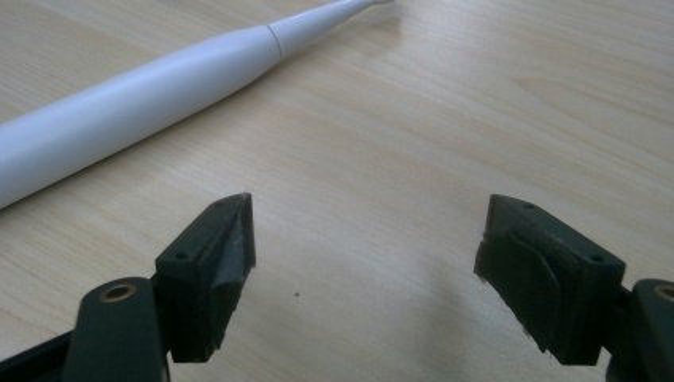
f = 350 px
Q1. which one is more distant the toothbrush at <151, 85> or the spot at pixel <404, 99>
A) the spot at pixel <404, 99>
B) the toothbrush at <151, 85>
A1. A

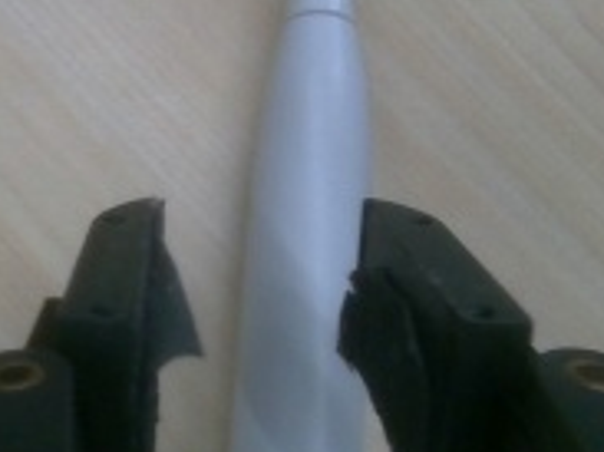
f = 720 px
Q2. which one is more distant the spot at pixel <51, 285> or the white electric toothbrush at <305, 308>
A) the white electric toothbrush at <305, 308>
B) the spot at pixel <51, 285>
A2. B

